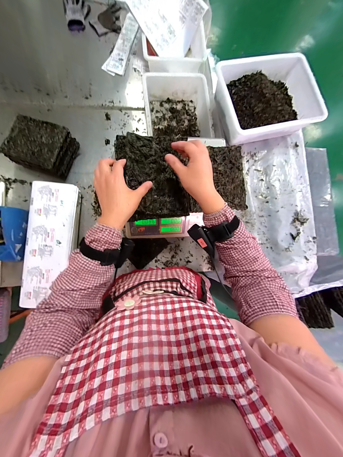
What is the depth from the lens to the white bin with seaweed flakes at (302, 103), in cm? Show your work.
Edges: (216, 106), (317, 85)
True span across the line of sight ~ 39.0 cm
Apparent span = sqrt((317 - 216)**2 + (106 - 85)**2) = 103 px
Focal length ~ 160 px
Distance = focal length * true span / apparent span = 160 * 39.0 / 103 = 60.6 cm
